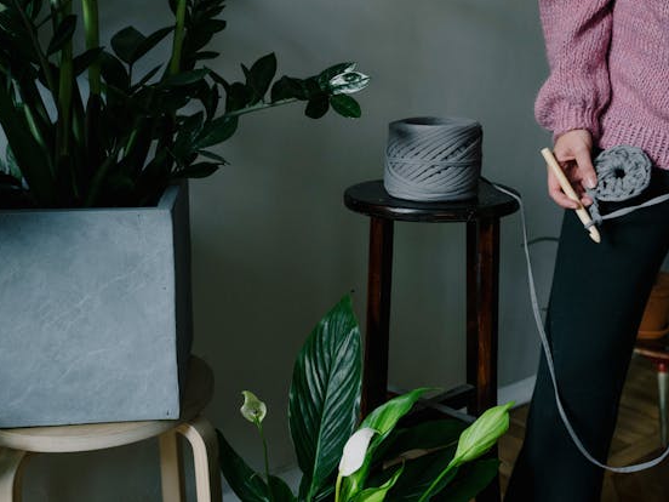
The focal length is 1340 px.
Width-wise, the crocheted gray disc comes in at 0.10 m.
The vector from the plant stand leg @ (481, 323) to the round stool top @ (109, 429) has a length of 0.76 m.
